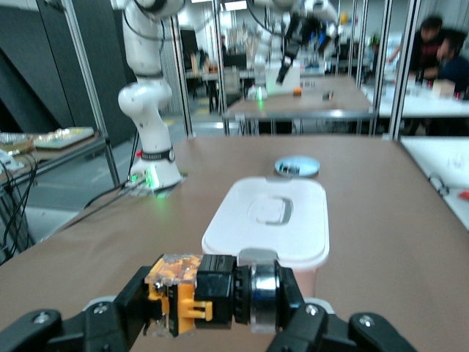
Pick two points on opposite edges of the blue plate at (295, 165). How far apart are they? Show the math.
Physical size: about 18.3 cm
Edges: (275, 166), (319, 166)
Size in the image = 319 - 275 = 44 px
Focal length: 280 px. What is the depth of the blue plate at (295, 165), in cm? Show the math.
Distance from the camera = focal length * physical size / size in the image = 280 * 18.3 / 44 = 116.5 cm
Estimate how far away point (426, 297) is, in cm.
56.6
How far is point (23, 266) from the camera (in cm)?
74.1
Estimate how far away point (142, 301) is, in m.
0.14
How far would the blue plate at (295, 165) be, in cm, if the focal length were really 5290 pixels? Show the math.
Distance from the camera = focal length * physical size / size in the image = 5290 * 18.3 / 44 = 2200.2 cm
